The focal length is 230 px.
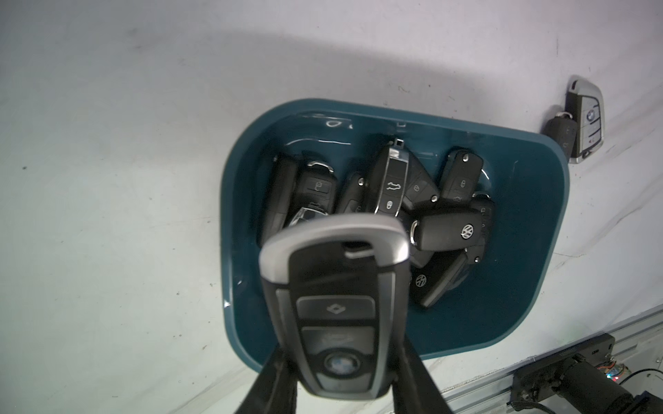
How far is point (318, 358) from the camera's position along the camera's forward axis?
0.226ft

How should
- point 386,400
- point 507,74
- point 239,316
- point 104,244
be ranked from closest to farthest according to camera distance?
1. point 386,400
2. point 239,316
3. point 104,244
4. point 507,74

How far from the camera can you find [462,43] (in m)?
0.189

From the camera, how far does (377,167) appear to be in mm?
165

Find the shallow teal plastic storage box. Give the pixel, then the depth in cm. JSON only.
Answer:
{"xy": [530, 230], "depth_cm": 19.7}

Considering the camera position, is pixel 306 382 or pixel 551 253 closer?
pixel 306 382

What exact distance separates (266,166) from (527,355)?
0.439 m

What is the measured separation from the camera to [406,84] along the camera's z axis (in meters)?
0.186

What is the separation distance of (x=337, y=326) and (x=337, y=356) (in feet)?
0.037

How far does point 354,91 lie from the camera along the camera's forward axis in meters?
0.177

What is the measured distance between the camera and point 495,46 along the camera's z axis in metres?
0.197

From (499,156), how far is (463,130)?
0.097m

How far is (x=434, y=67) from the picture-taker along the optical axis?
189 mm

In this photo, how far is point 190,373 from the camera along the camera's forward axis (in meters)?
0.201

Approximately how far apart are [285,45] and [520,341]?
43.7 centimetres

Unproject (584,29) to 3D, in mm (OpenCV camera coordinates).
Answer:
(229, -157, 217)

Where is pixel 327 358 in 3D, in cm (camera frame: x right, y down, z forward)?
(-0.3, 4.2, 6.9)

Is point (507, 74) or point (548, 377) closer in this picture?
point (507, 74)
